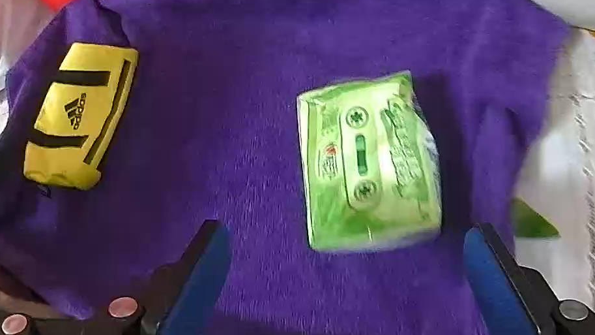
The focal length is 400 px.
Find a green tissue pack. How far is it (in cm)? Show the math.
Pixel: (369, 149)
Edge pixels: (362, 80), (377, 248)
Size in pixels = √((377 - 362)² + (248 - 80)²) = 169 px
True size ≈ 7.3 cm
Depth = focal length · true size / size in pixels = 400 · 7.3 / 169 = 17.3 cm
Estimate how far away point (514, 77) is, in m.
0.16
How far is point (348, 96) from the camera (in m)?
0.18
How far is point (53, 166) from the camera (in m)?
0.21
